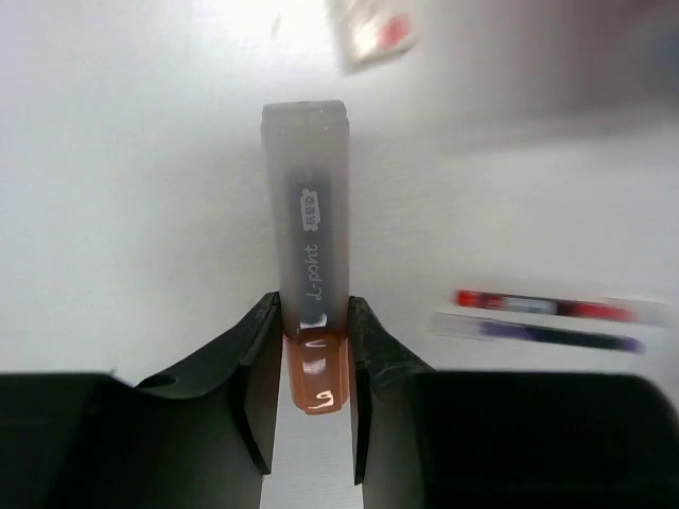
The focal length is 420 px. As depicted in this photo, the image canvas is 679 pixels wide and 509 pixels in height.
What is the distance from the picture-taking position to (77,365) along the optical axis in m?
0.261

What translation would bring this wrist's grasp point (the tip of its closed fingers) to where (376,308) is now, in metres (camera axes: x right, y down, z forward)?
(0.033, 0.014, 0.106)

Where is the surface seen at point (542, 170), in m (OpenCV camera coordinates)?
(0.116, -0.048, 0.227)

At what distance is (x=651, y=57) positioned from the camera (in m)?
0.207

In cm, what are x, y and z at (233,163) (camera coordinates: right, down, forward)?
(-5.1, -4.9, 21.7)

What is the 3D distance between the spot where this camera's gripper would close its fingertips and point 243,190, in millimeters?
99

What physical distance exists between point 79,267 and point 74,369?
74 mm

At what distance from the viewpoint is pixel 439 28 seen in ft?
0.644

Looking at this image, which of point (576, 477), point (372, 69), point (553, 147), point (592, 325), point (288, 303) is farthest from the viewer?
point (592, 325)

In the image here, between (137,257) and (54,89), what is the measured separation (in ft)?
0.299

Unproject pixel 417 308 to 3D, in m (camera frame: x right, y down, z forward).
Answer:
(0.053, 0.030, 0.257)

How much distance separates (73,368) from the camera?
10.30 inches

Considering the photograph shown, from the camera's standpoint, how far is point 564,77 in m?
0.208

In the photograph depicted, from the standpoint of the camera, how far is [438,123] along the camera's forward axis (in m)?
0.214

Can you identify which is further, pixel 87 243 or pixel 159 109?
pixel 87 243

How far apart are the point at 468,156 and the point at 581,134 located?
62 millimetres

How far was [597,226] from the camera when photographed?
24.2 centimetres

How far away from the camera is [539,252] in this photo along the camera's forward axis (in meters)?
0.247

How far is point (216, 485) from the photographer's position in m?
0.070

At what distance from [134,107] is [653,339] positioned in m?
0.346

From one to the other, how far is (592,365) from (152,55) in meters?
0.326

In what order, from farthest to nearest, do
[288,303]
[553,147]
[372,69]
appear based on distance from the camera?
[553,147]
[372,69]
[288,303]

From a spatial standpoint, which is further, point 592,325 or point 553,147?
point 592,325

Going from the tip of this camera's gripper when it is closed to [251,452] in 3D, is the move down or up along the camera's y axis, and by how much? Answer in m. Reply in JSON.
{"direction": "down", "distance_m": 0.024}

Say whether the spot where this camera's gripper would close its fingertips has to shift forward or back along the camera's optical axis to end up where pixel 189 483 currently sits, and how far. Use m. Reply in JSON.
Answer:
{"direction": "back", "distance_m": 0.090}

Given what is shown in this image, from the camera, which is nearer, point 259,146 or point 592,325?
point 259,146

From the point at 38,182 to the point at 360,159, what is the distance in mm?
168
